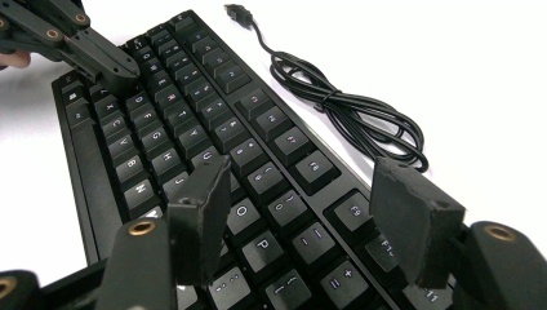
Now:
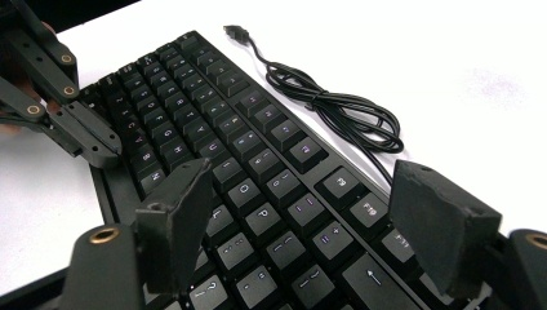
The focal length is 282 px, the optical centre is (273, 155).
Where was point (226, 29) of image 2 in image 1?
[227, 8]
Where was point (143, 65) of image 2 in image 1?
[132, 49]
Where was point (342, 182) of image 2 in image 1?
[357, 211]
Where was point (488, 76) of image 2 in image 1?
[528, 80]
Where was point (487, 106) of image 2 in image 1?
[525, 117]
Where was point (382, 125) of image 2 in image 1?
[403, 136]
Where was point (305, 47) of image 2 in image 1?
[315, 34]
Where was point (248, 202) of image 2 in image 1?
[246, 228]
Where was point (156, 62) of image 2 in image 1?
[147, 47]
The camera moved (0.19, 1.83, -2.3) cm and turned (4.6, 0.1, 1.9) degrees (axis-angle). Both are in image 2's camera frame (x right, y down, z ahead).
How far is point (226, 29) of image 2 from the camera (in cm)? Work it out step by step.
Same point in image 1: (227, 8)
Lens distortion: small
Without the rotation = (227, 8) rotated by (-4.6, -0.1, -1.9) degrees = (224, 37)
Disparity in y = 37 - 29 = 8 px, too small to triangulate
Estimated depth ≈ 28.8 cm
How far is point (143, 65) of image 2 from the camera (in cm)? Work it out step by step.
Same point in image 1: (132, 49)
Lens distortion: small
Without the rotation = (132, 49) rotated by (-4.6, -0.1, -1.9) degrees = (132, 79)
Disparity in y = 79 - 65 = 14 px
Pixels from centre = 79 - 155 = -76 px
Depth = (focal length * move down - pixels from centre * move ahead) / disparity = (282 * 1.83 - (-76) * (-2.3)) / 14 = (516.06 - 174.8) / 14 = 341.26 / 14 = 24.4 cm
